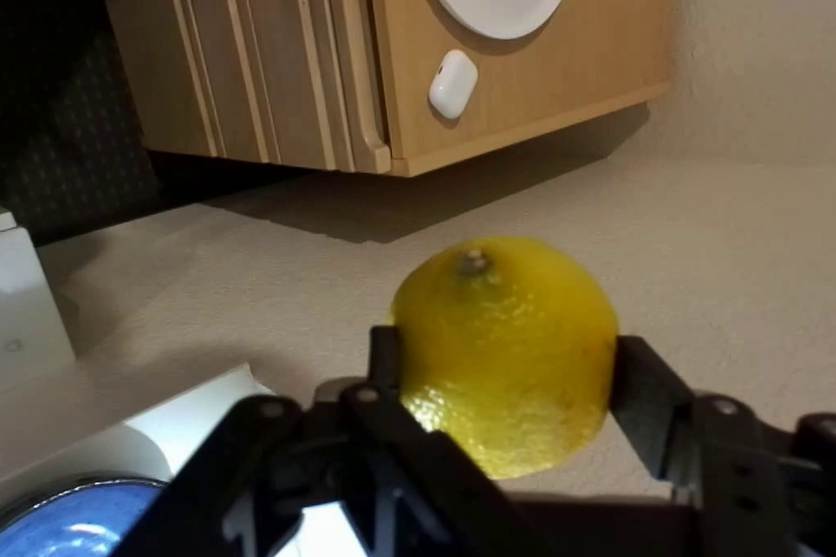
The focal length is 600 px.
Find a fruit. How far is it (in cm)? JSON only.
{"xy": [507, 349], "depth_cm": 14.5}
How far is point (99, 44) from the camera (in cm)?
93.4
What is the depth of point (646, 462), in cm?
14.2
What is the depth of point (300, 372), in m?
0.49
